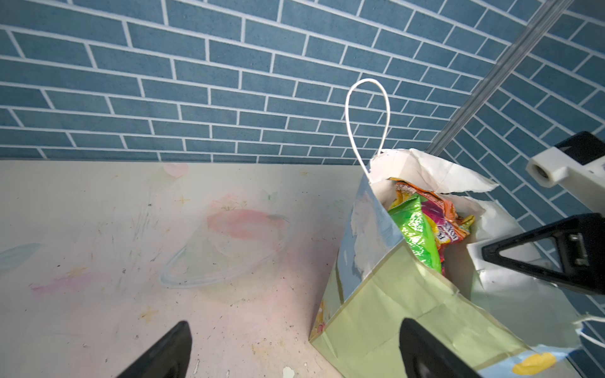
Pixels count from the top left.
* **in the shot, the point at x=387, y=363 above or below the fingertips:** Below.
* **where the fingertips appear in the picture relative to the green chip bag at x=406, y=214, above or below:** Below.
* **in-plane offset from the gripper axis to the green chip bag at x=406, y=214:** 13.0cm to the right; 3.6cm down.
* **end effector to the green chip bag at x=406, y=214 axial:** 15.2cm.
